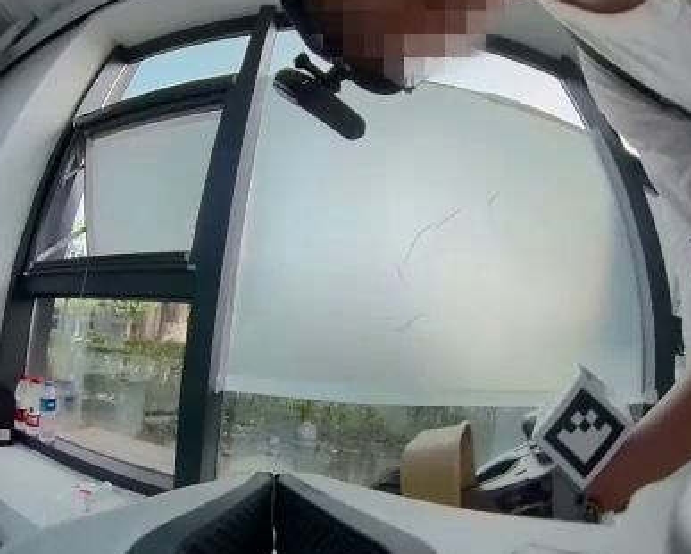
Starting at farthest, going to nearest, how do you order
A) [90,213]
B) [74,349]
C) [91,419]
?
[90,213]
[74,349]
[91,419]

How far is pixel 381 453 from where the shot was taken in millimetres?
649

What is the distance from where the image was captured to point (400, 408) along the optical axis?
2.286 feet

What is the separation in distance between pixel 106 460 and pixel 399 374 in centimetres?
101.3

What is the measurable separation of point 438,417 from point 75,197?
1.775m

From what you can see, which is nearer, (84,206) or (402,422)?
(402,422)

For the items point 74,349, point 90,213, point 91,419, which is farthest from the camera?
point 90,213

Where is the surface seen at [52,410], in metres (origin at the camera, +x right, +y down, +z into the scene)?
(-1.071, 0.440, 0.524)

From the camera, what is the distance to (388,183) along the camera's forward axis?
0.933 meters

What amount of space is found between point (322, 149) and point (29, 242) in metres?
1.270

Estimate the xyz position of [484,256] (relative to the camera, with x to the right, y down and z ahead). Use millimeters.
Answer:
(448, -78, 881)

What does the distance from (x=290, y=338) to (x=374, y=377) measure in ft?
0.858

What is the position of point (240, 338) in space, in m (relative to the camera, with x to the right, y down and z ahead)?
(-0.302, 0.173, 0.718)

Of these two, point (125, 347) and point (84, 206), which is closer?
point (125, 347)

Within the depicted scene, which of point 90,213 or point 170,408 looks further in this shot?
point 90,213

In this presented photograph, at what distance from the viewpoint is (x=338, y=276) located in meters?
0.811

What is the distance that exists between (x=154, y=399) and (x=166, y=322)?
10.36 inches

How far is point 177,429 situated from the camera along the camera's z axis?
1.656ft

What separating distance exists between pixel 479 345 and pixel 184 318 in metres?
0.908

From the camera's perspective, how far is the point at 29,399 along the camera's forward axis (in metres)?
0.491

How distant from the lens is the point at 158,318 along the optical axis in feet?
2.393

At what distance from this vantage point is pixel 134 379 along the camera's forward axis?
657 millimetres

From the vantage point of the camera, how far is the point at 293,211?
87.0cm
